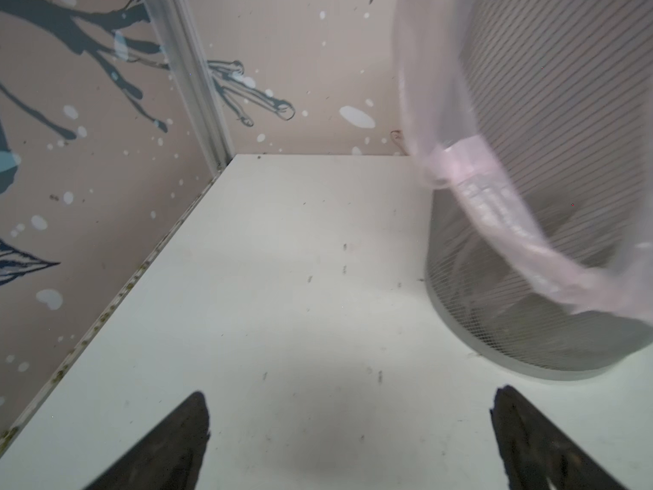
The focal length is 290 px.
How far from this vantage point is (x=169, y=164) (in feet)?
1.593

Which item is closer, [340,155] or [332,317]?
[332,317]

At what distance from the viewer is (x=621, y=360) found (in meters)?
0.227

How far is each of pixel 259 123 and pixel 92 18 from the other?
9.86 inches

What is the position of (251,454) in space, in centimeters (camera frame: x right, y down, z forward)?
(-5.5, 14.4, 21.9)

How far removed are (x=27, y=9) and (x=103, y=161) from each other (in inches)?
5.65

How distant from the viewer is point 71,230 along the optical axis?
346 millimetres

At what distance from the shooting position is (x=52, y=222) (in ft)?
1.073

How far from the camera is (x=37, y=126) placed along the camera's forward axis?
0.311m

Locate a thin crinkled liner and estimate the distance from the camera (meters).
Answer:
(493, 201), 0.129 meters

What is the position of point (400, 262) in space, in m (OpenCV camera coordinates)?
(0.087, 0.018, 0.329)

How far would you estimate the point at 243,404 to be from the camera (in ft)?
0.802

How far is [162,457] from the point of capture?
79mm

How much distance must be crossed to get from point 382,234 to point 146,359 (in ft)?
0.908

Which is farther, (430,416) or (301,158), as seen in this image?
(301,158)

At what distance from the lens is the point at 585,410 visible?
0.207 m

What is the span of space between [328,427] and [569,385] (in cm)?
19.4

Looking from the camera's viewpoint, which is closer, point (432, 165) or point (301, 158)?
point (432, 165)
